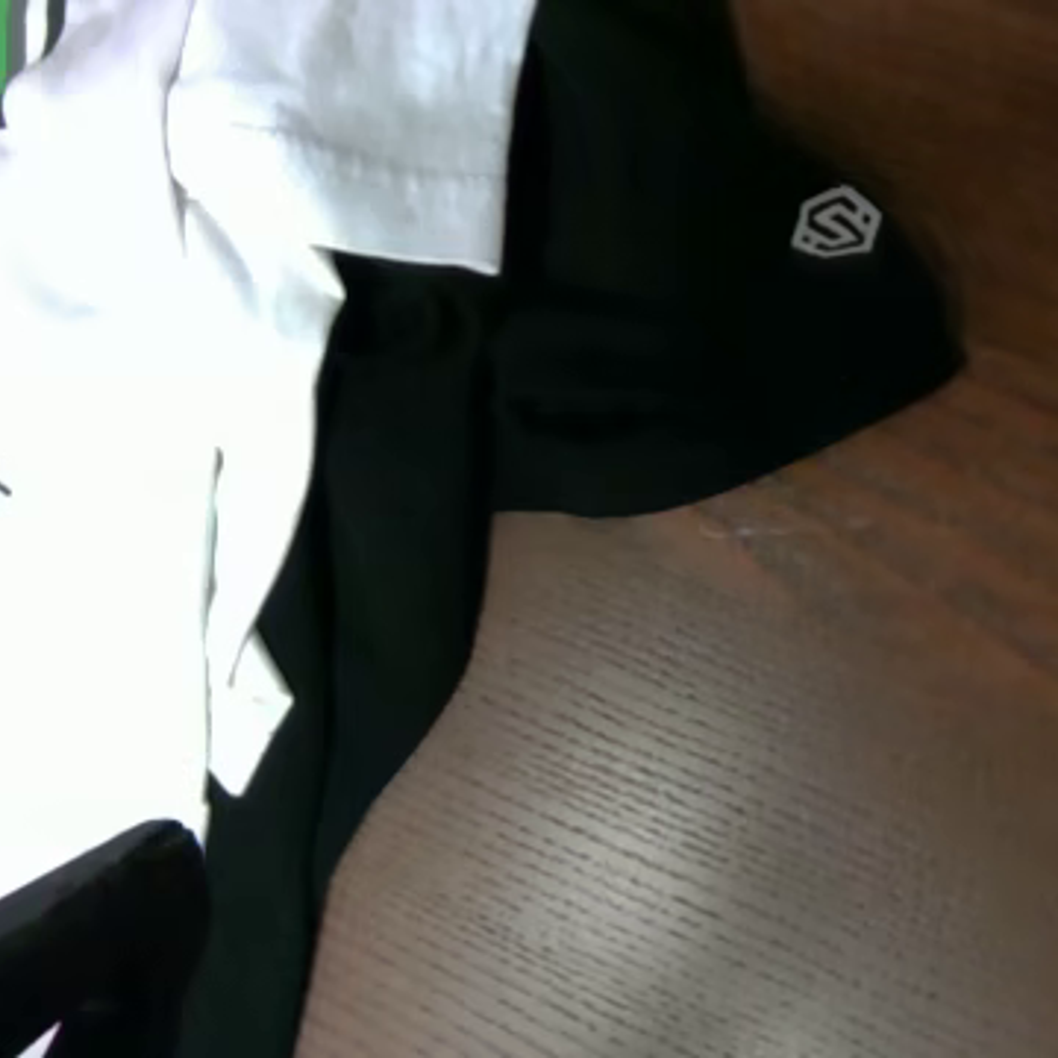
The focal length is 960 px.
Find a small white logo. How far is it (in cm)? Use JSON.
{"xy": [839, 221], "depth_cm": 20.5}
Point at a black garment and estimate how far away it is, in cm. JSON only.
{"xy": [598, 383], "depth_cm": 21.0}
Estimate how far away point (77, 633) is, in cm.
23.7
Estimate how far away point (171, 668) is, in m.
0.235
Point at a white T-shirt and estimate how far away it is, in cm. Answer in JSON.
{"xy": [27, 295], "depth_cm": 21.7}
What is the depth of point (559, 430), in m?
0.217
